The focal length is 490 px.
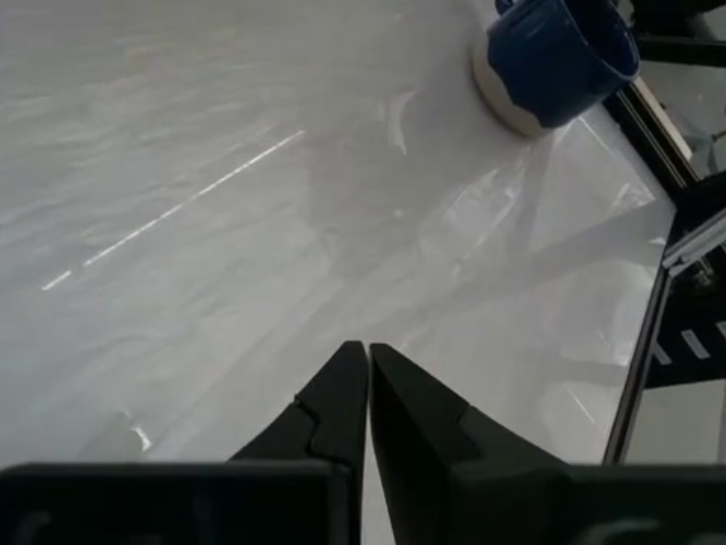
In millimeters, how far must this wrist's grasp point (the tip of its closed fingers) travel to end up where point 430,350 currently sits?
199

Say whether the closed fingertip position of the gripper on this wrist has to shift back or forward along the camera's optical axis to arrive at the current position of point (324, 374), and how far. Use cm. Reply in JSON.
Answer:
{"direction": "back", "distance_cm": 2.4}

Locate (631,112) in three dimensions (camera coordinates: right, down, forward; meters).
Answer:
(0.301, -0.180, 0.576)

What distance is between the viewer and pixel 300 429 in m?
0.065

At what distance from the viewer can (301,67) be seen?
312 mm

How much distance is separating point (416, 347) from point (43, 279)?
199 mm

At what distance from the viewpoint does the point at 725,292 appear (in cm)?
61.9

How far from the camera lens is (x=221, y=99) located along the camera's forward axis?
26.4 cm

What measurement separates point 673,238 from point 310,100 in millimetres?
468

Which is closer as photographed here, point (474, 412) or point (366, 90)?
point (474, 412)

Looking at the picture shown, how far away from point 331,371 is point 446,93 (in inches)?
14.29

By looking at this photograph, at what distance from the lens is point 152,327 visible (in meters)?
0.205

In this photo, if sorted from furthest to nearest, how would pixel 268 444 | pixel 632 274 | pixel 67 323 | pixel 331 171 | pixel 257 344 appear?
pixel 632 274 → pixel 331 171 → pixel 257 344 → pixel 67 323 → pixel 268 444

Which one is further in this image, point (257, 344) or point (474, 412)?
point (257, 344)

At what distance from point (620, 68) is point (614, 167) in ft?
0.539

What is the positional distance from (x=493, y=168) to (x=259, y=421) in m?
0.286

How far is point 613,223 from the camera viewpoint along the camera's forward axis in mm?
503

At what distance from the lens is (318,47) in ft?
1.079

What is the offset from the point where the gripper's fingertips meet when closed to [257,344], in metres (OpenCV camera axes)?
(-0.052, 0.015, 0.123)

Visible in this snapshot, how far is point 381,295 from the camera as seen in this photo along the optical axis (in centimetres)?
29.2

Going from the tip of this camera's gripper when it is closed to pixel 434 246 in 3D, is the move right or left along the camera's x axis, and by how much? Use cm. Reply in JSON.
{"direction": "right", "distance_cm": 4.6}

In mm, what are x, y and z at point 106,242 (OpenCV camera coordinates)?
(-111, -13, 203)

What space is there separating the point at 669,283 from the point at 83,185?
1.798 feet

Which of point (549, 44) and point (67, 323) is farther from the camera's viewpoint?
point (549, 44)

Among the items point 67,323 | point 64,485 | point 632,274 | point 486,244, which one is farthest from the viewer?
point 632,274

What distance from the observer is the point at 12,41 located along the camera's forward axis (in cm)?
20.5

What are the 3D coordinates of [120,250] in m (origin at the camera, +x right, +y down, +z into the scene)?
(-0.106, -0.010, 0.206)
